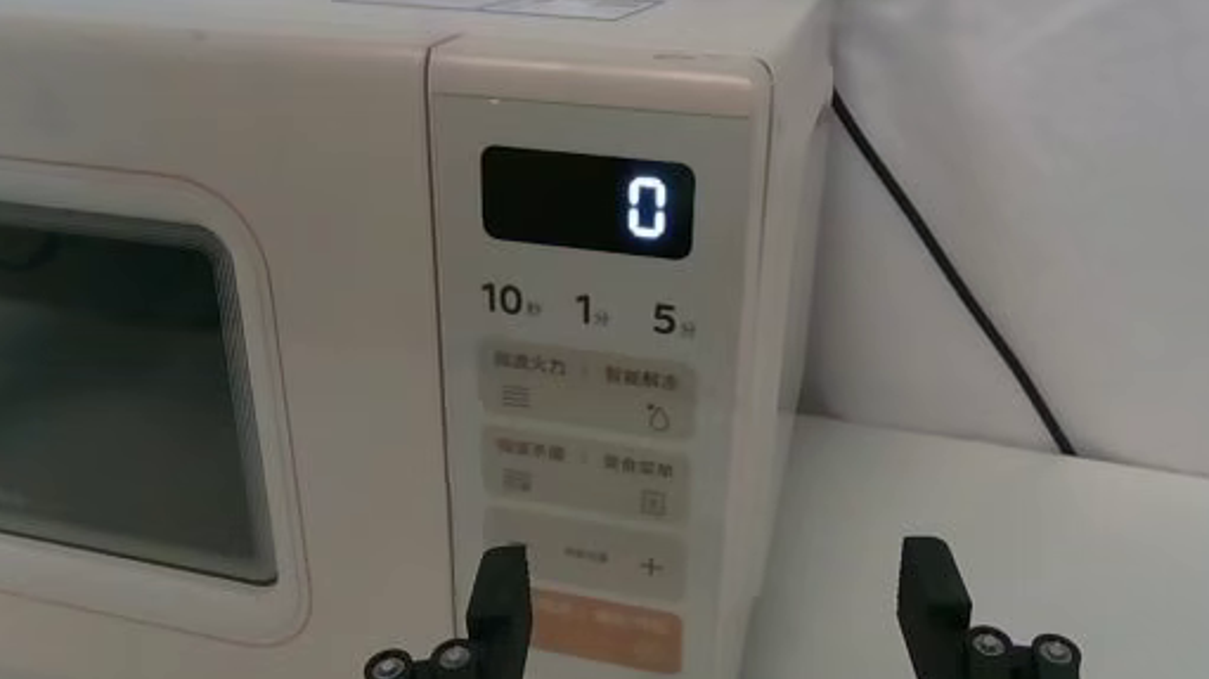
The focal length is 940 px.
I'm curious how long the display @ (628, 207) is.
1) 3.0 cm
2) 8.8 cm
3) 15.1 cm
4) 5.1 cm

4

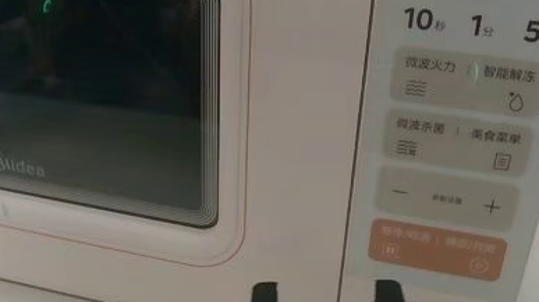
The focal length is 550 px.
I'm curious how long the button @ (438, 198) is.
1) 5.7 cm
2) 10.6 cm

1

